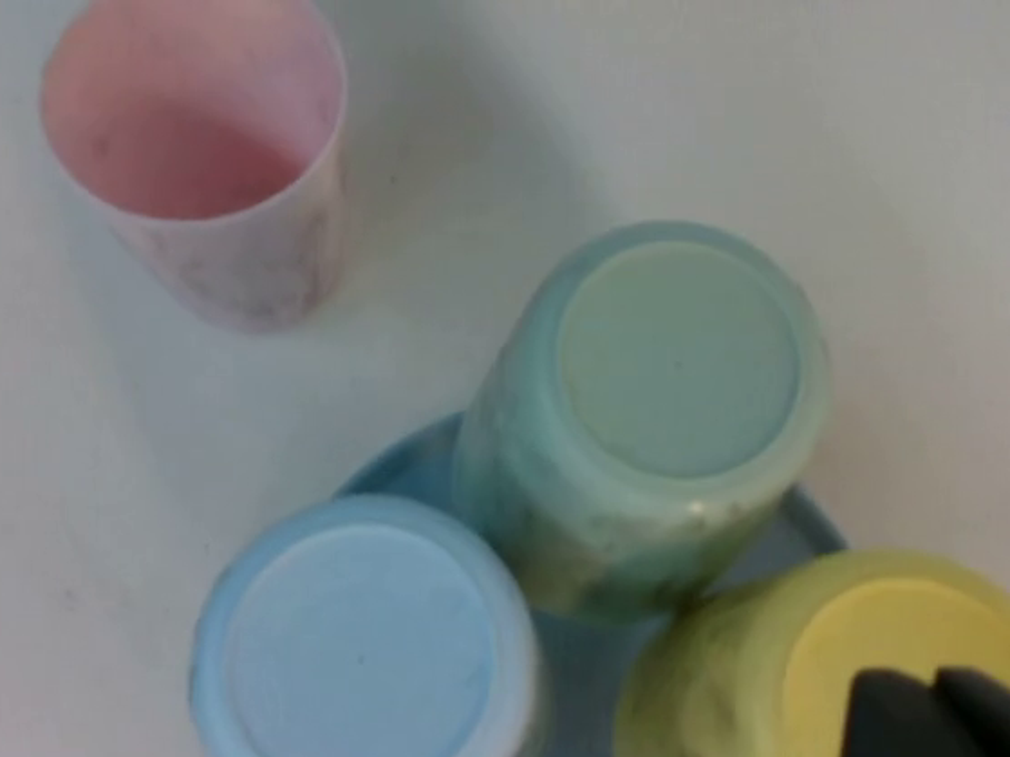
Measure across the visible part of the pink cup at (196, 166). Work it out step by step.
Physical size ≈ 7.0 cm
Edge pixels: (64, 166), (340, 166)
Size in the image = 340 − 64 = 276 px
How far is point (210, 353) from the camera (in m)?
0.359
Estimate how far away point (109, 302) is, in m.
0.363
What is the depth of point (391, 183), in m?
0.384
